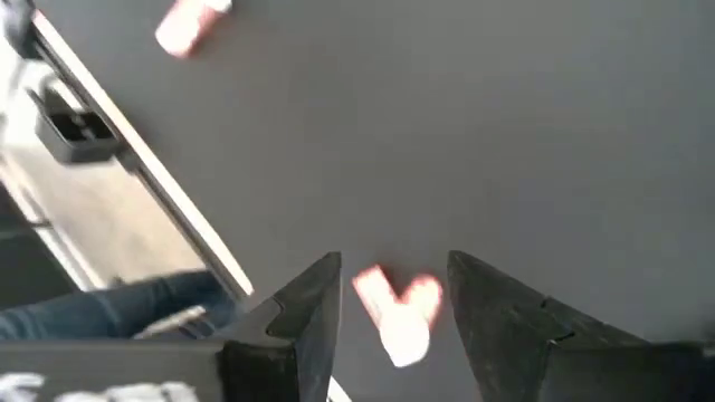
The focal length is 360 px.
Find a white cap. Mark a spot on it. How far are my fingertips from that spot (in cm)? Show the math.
Where the fingertips would meet: at (394, 264), depth ≈ 10.9 cm
White cap: at (403, 323), depth ≈ 23.9 cm
Forward = object depth - fingertip depth = 23.9 - 10.9 = 13.0 cm
Right of the fingertips ≈ 1.9 cm
Down from the fingertips ≈ 6.1 cm
Distance = √(forward² + right² + down²) = √(13.0² + 1.9² + 6.1²) = 14.5 cm
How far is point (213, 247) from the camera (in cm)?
32.6
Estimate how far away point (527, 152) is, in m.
0.217
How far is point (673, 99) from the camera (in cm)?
18.6
